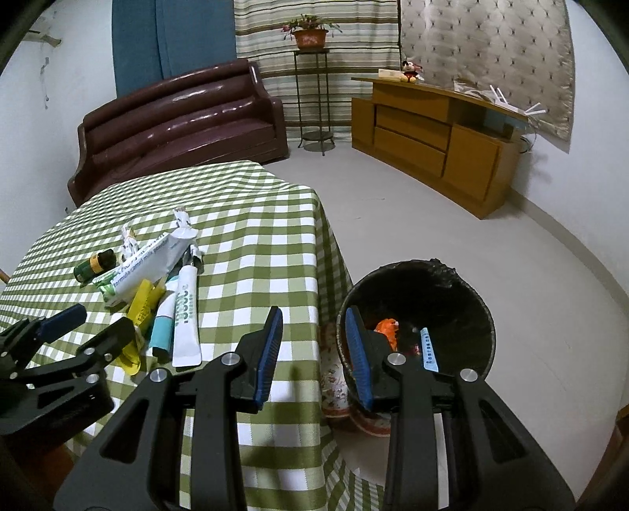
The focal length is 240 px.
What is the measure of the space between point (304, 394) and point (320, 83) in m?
2.170

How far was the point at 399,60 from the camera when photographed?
1524 mm

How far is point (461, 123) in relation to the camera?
3.404ft

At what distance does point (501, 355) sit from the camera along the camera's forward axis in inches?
23.92

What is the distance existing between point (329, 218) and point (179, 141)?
4.452 ft

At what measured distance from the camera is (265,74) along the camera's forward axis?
1752 mm

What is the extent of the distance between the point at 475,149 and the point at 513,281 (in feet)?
2.250

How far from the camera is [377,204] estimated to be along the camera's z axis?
1.283 meters

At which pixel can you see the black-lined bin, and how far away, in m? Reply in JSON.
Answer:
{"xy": [451, 283], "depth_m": 0.300}

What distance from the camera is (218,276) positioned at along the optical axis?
0.637 ft

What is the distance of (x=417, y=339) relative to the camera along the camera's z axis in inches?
12.97

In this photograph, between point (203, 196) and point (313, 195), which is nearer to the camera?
point (313, 195)

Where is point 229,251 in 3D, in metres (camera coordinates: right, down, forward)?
(-0.079, -0.002, 0.215)

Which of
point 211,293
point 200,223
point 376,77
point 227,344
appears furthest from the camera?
point 376,77

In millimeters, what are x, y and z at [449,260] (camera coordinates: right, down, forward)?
(589, 29, 953)

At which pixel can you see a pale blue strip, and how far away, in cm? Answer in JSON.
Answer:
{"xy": [428, 349], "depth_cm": 30.4}

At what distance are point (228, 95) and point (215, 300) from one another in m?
2.217

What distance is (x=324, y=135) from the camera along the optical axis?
6.343ft

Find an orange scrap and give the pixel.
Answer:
[387,328]

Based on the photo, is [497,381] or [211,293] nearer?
[211,293]
